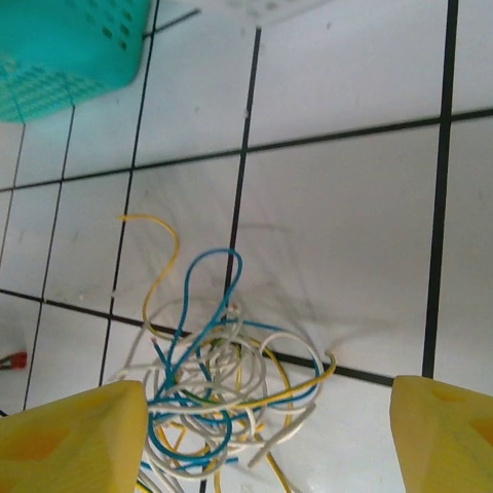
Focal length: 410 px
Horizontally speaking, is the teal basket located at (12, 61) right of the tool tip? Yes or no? No
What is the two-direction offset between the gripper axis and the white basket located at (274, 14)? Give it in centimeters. Move the gripper 0.6 centimeters right and 8.8 centimeters up.
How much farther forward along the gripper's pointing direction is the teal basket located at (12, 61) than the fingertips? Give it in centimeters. That'd be 18.6 centimeters.
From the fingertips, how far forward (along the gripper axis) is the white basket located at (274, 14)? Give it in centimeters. 16.2 centimeters along the approach axis.
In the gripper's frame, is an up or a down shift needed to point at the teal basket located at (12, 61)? To aim directly at the teal basket located at (12, 61), the end effector must shift, in its own frame, up.
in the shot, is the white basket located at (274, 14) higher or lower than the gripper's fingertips The white basket located at (274, 14) is higher in the shot.
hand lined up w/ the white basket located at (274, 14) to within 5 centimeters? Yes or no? No
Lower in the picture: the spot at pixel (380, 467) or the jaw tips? In the picture, the spot at pixel (380, 467) appears lower than the jaw tips.
